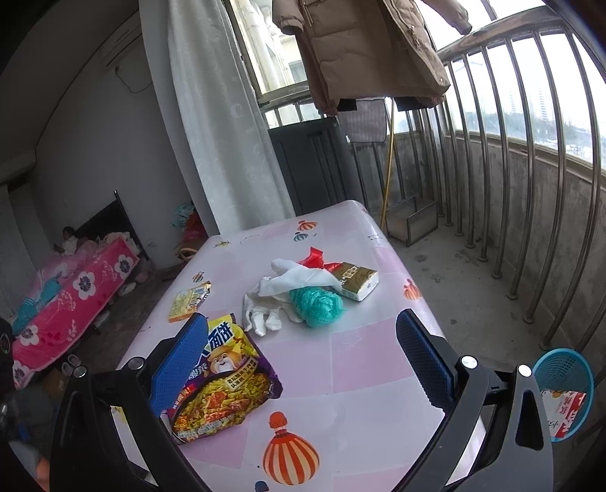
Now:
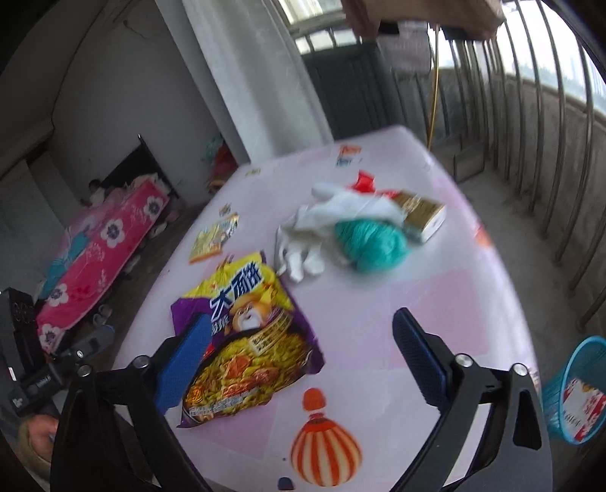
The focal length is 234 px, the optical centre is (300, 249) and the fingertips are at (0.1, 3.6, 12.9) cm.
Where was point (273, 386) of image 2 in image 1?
[245, 411]
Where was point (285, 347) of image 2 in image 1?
[254, 383]
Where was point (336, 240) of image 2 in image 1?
[290, 304]
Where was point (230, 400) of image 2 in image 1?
[212, 424]
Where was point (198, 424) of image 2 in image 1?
[186, 443]
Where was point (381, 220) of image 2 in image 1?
[323, 287]
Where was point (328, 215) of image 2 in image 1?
[283, 285]
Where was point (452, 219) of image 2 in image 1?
[385, 281]
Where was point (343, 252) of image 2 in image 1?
[296, 313]
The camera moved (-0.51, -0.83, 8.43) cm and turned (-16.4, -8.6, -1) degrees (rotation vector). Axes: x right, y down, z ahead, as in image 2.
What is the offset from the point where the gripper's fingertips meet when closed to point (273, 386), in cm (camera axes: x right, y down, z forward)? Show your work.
In image 1: (245, 411)
Lens distortion: too large to triangulate
Depth by eye ≈ 18.5 cm
Right of the camera ≈ -2.5 cm
Down from the camera ≈ 12.4 cm
From the fingertips = (right, down, depth) − fingertips = (-2.5, 12.4, 18.5) − (0.1, 3.6, 12.9) = (-2.6, 8.8, 5.6) cm
Is that point where the fingertips would close? no
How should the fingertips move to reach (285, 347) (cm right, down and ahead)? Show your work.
In image 1: (254, 383)
Lens distortion: too large to triangulate
Depth by eye ≈ 21.8 cm
Right of the camera ≈ -1.5 cm
Down from the camera ≈ 9.7 cm
From the fingertips = (right, down, depth) − fingertips = (-1.5, 9.7, 21.8) − (0.1, 3.6, 12.9) = (-1.6, 6.1, 8.9) cm
Is that point where the fingertips would close? no
